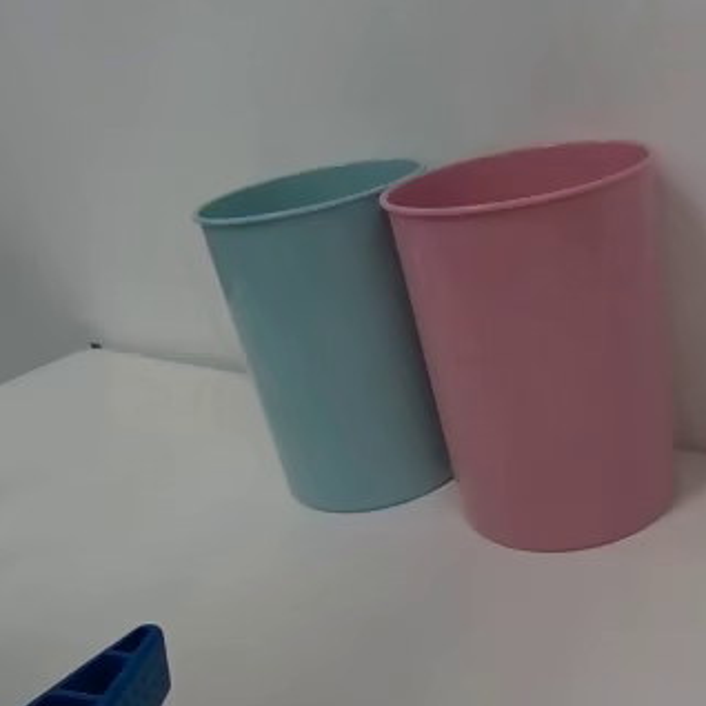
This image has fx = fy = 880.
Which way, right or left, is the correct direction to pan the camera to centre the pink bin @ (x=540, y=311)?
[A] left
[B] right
B

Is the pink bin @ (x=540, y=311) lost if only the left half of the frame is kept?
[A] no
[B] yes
B

